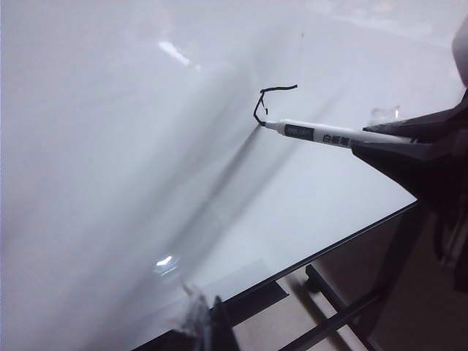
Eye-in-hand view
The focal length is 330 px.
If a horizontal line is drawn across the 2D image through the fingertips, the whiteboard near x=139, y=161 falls above it.
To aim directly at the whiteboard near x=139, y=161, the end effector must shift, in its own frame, down.
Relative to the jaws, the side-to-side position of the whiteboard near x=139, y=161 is 2.9 inches left.
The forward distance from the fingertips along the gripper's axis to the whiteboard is 7.0 inches.
